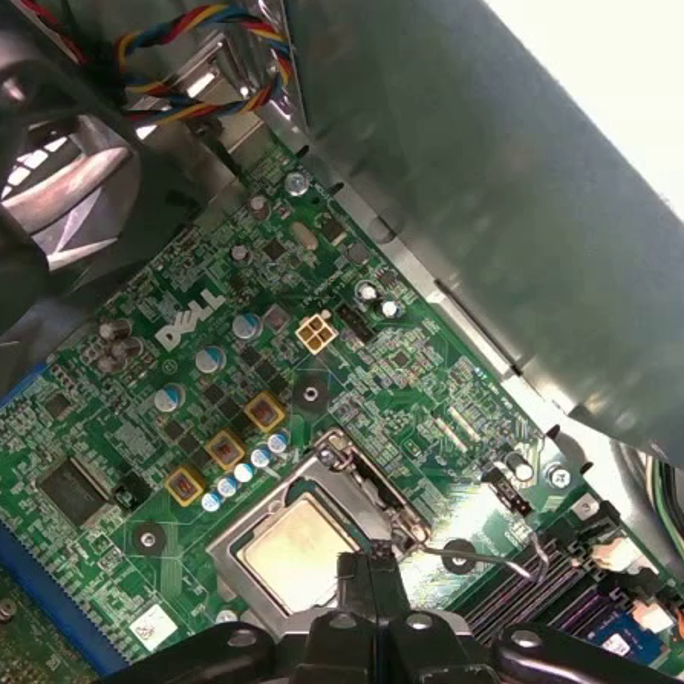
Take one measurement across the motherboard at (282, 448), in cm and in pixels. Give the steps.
Physical span: about 16.2 cm
Opposite edges: (69, 637), (436, 313)
Span in the image = sqrt((436 - 69)^2 + (637 - 313)^2) = 490 px
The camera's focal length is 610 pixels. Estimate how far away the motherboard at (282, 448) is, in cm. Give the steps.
Distance = focal length * physical span / span in the image = 610 * 16.2 / 490 = 20.2 cm
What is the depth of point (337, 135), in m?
0.171
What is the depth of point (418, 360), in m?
0.205
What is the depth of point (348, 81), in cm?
12.4
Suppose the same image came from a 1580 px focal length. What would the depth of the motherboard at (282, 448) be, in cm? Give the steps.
Distance = focal length * physical span / span in the image = 1580 * 16.2 / 490 = 52.2 cm
